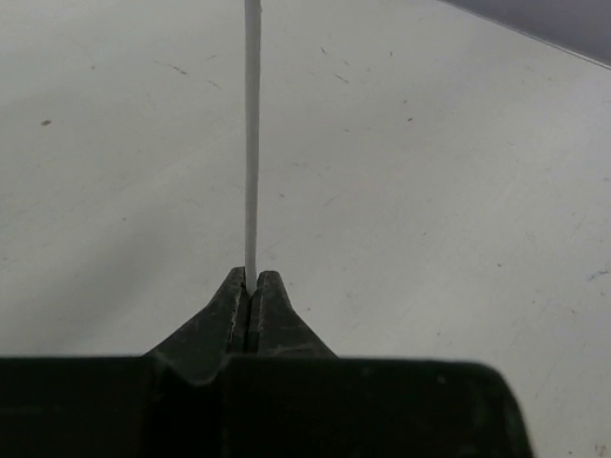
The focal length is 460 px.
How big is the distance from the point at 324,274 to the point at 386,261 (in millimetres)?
38

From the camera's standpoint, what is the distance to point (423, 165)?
0.324 meters

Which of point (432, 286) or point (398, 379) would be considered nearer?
point (398, 379)

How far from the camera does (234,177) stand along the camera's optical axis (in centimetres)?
30.2

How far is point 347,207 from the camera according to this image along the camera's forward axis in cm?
29.4

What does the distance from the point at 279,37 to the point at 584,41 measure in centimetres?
31.3

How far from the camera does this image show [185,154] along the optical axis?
31.1 cm

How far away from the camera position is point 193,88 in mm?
359

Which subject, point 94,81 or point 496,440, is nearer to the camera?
point 496,440

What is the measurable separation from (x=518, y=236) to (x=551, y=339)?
0.227ft

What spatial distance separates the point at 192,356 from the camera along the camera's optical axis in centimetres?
7.8

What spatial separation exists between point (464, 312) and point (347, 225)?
3.23 inches

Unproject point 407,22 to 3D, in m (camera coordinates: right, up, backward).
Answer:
(0.099, 0.200, -0.453)

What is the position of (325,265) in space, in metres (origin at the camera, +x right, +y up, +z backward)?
(0.011, -0.021, -0.265)

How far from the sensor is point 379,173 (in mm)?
316

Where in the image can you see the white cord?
(253, 119)

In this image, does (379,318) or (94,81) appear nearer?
(379,318)

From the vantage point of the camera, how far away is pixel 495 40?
1.452ft
